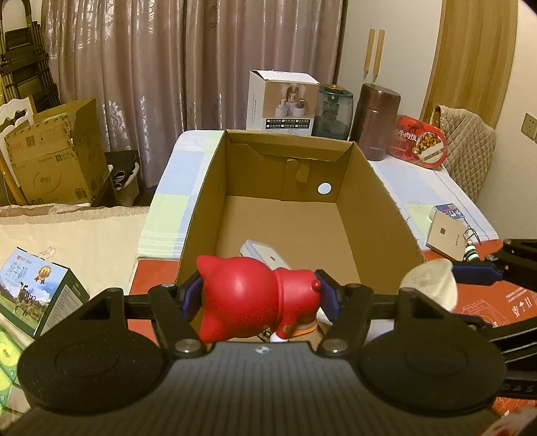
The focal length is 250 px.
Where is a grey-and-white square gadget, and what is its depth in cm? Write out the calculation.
Location: (267, 253)
Opposite edges: (242, 244), (290, 266)
Apparent size = sqrt((290 - 242)^2 + (266 - 244)^2) = 53 px
True size ≈ 6.5 cm
Distance from the camera = focal length * true size / apparent size = 250 * 6.5 / 53 = 30.7 cm
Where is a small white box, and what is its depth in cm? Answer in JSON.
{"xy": [446, 235], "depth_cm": 38.3}
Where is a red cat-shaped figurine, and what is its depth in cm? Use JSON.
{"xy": [248, 302], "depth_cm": 11.2}
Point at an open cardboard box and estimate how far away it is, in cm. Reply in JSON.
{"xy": [376, 188], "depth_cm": 30.3}
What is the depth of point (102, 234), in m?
0.70
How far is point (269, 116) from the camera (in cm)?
52.7
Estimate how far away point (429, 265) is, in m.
0.15
